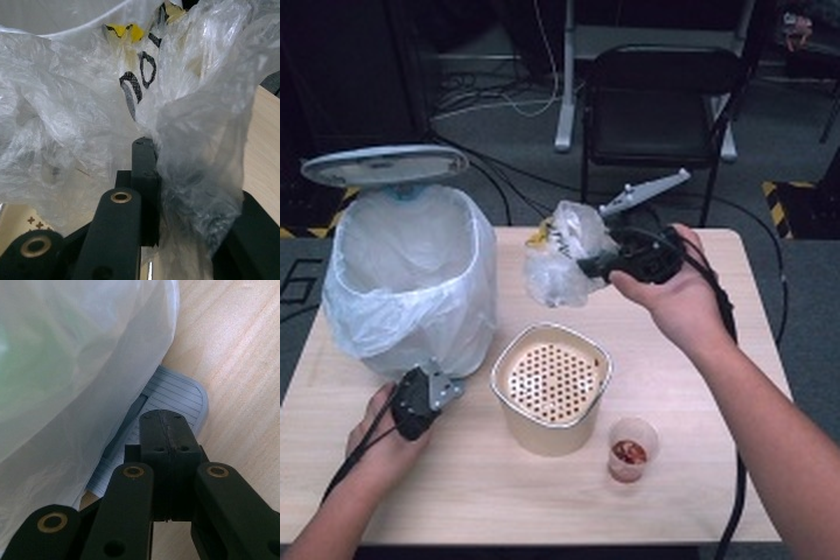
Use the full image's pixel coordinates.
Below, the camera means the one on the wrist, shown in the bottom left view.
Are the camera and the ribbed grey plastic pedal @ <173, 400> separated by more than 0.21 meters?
No

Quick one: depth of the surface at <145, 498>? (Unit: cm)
Around 5.9 centimeters

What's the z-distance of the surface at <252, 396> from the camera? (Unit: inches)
Around 4.6 inches

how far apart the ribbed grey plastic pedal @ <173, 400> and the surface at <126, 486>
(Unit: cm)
Around 7.2 centimeters

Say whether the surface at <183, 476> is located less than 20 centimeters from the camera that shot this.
Yes

